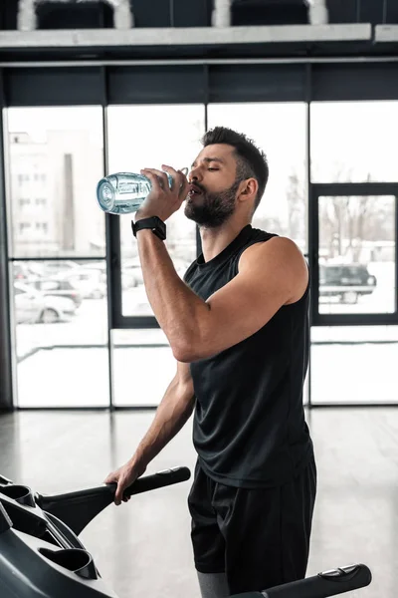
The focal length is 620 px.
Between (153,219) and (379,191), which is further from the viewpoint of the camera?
(379,191)

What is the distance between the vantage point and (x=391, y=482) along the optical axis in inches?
150

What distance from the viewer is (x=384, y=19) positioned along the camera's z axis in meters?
5.28

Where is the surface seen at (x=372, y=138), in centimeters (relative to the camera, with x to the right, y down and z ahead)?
(151, -140, 541)

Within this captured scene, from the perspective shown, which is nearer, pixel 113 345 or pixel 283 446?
pixel 283 446

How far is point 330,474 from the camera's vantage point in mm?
3969

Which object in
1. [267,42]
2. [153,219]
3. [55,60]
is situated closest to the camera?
[153,219]

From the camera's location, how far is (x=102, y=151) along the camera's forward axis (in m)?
5.39

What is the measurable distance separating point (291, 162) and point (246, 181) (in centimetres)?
408

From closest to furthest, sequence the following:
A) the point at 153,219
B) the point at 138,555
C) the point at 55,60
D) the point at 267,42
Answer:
the point at 153,219 < the point at 138,555 < the point at 267,42 < the point at 55,60

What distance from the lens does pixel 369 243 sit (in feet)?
18.4

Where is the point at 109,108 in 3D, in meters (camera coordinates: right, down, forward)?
(-0.77, -1.66, 5.41)

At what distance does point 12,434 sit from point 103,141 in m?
2.55

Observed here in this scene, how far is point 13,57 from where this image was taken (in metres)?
5.29

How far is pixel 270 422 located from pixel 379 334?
15.5 feet

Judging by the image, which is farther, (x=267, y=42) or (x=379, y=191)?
(x=379, y=191)

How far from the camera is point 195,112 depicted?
545 centimetres

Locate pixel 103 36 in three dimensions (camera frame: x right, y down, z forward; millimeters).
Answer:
(-685, -1891, 4484)

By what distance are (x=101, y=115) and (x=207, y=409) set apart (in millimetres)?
4428

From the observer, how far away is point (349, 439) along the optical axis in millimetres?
4664

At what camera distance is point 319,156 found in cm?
541

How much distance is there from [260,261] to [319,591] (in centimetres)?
65

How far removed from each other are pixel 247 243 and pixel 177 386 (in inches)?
18.3
